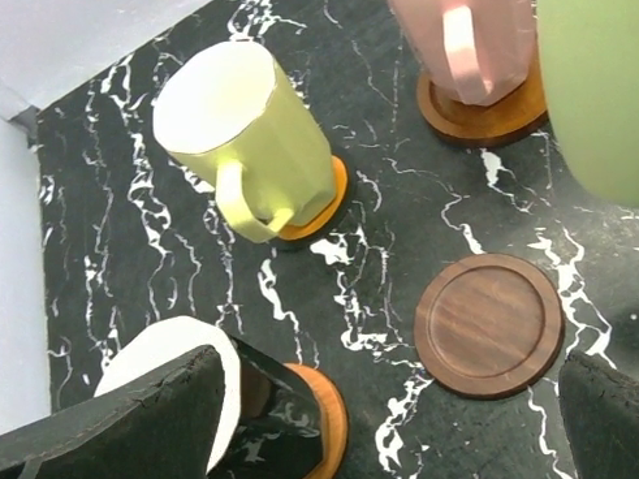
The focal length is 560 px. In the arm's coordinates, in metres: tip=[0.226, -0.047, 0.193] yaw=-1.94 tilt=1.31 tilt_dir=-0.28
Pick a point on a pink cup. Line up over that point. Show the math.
Pink cup: pixel (463, 14)
Where the gripper would land: (503, 451)
Error right in the picture ~ 0.013 m, ignoring height (the point only appears left of the landing spot because of the viewpoint)
Error up in the picture ~ 0.207 m
Picture right, in the arm's axes = (cos(yaw), sin(yaw)) = (cos(-1.94), sin(-1.94)) = (-0.361, -0.933)
Picture up, in the arm's axes = (-sin(yaw), cos(yaw)) = (0.933, -0.361)
Move = error right * picture right + error up * picture up = 0.013 * (-0.361, -0.933) + 0.207 * (0.933, -0.361) = (0.188, -0.087) m
Goal = tip + move = (0.226, -0.047) + (0.188, -0.087) = (0.414, -0.134) m
Distance to move = sqrt(0.188**2 + (-0.087)**2) = 0.207 m
Lined up before the move (within 0.02 m)? 0.207 >= 0.02, so no
